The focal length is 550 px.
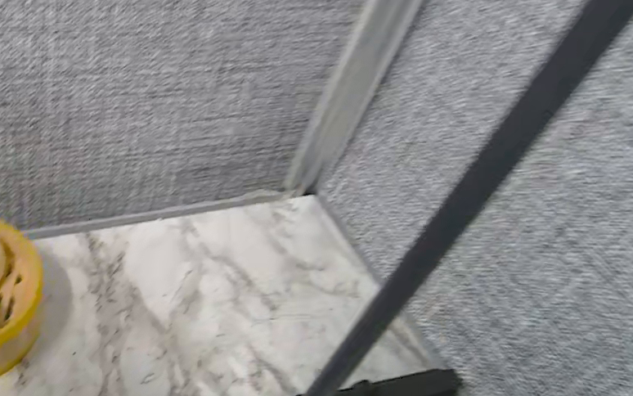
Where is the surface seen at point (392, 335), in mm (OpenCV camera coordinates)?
(84, 162, 753)

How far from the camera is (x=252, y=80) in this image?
29.23 inches

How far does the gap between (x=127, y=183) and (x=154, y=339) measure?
231 millimetres

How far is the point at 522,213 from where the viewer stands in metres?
0.695

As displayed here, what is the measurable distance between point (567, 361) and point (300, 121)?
415 mm

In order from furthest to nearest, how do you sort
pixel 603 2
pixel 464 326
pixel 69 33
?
pixel 464 326
pixel 69 33
pixel 603 2

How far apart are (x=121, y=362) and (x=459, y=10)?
21.14 inches

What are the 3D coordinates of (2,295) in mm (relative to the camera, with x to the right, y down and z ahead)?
(-331, 96, 516)

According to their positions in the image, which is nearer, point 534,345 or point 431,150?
point 534,345

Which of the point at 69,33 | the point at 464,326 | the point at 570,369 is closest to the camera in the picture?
the point at 69,33

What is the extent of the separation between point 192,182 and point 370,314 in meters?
0.412

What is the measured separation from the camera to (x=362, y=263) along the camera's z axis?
2.711 feet

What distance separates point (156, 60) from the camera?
2.083 ft

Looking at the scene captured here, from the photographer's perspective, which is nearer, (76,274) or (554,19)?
(76,274)

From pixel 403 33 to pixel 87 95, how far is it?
0.403 m

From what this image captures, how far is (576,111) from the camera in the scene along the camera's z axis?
0.652 meters

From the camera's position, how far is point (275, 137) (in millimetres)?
838

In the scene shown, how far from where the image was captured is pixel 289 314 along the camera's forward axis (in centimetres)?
70.8

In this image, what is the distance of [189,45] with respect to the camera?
0.649 meters

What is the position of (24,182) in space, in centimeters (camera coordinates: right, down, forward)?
(-36.3, -2.4, 62.7)

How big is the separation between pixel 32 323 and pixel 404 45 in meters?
0.570

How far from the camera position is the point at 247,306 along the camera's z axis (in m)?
0.688

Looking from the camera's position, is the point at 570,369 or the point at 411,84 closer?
the point at 570,369
